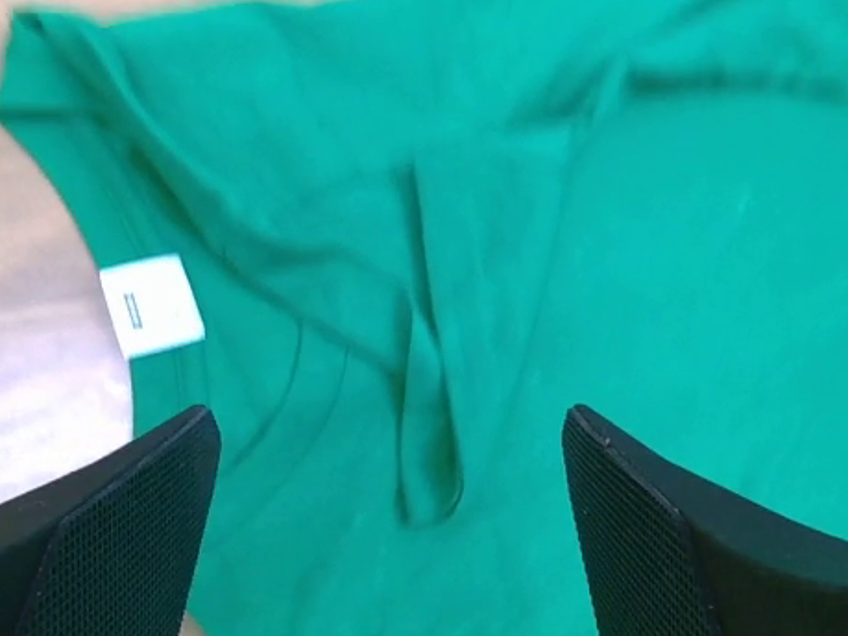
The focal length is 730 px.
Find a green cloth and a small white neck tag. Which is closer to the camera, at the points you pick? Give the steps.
Green cloth: pixel (680, 189), depth: about 35.3 cm
Small white neck tag: pixel (156, 315), depth: about 26.7 cm
Depths: 26.7 < 35.3
Closer to the camera: small white neck tag
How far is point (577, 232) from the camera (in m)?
0.333
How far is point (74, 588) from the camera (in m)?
0.089
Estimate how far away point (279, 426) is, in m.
0.278
